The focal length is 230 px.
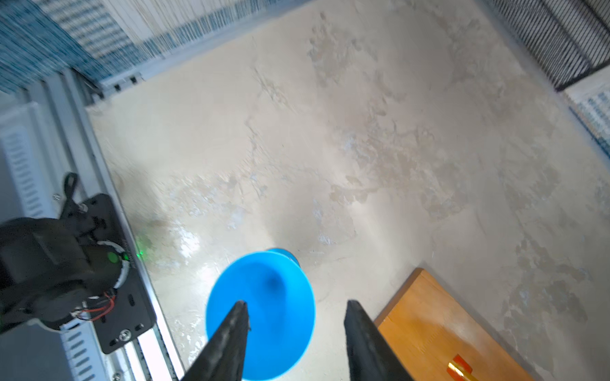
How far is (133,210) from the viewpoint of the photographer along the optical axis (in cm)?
34.2

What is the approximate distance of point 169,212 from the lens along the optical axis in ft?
1.13

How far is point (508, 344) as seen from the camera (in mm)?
338

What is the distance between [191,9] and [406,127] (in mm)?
422

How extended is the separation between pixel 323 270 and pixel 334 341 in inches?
3.48

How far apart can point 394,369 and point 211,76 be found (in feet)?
1.44

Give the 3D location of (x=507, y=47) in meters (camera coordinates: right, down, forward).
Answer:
(0.366, -0.243, 0.429)

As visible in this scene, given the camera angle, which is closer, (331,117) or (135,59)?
(331,117)

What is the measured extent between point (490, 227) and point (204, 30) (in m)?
0.60

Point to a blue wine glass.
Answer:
(267,285)

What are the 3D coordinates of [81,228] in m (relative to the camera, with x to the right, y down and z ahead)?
(-0.318, 0.051, 0.319)

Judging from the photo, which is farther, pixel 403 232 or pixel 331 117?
pixel 331 117

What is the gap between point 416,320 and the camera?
31.6cm

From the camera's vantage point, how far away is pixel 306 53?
1.328 feet

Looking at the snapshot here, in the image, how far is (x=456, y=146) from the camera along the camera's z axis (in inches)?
15.24

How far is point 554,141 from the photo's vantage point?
399mm

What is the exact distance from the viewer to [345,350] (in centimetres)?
32.4
